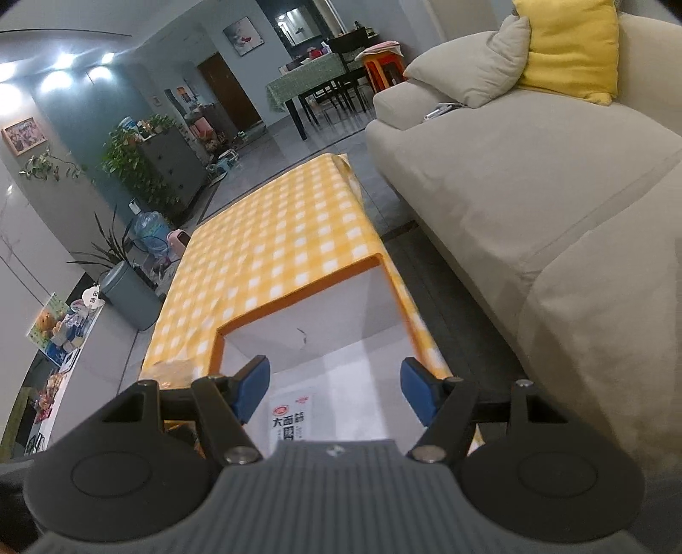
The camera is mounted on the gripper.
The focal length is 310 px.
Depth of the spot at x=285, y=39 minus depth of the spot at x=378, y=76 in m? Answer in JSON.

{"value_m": 1.50}

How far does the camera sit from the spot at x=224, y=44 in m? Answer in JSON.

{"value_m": 3.62}

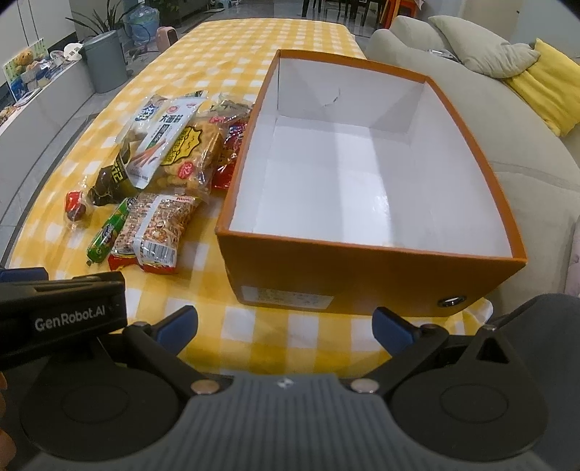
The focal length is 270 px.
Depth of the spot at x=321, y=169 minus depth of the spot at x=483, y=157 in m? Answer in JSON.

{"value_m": 0.13}

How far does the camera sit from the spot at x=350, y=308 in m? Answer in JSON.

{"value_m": 0.21}

